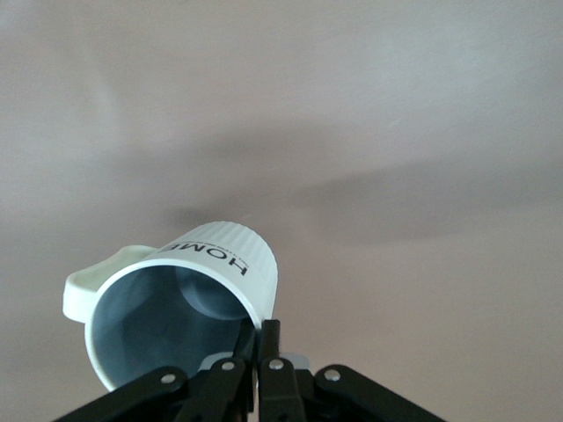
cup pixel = x=177, y=303
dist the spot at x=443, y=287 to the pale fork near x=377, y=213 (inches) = Not found.
